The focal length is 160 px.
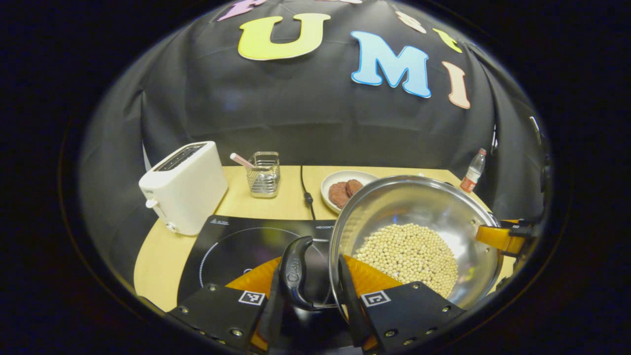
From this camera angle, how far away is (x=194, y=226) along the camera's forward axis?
0.27 meters

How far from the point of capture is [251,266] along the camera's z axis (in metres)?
0.20

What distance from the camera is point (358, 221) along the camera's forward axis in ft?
0.64

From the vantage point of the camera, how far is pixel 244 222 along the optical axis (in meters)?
0.27

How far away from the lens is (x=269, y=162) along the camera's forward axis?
0.47 m

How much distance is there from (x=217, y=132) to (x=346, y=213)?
58.9 cm

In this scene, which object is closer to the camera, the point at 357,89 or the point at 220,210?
the point at 220,210

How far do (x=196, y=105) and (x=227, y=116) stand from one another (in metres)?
0.16

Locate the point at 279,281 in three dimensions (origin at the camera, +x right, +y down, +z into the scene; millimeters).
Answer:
(-26, 83, 91)

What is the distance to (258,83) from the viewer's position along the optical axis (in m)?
0.41

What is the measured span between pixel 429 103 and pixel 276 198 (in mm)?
763

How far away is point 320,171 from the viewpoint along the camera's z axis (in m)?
0.57

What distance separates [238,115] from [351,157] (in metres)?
0.49

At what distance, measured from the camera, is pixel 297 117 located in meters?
0.52

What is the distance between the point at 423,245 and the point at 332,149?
0.51 metres

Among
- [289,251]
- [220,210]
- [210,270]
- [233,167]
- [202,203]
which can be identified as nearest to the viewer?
[289,251]

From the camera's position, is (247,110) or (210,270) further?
(247,110)

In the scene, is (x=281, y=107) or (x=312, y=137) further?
(x=312, y=137)

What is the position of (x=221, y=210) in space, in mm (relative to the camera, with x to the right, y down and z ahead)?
(-259, 91, 373)

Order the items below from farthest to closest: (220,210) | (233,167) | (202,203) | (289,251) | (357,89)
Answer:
1. (233,167)
2. (357,89)
3. (220,210)
4. (202,203)
5. (289,251)

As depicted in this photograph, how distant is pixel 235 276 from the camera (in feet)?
0.58

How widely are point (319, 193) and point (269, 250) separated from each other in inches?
10.38

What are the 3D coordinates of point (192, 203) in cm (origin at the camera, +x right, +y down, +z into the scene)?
(-26.7, 5.6, 26.4)
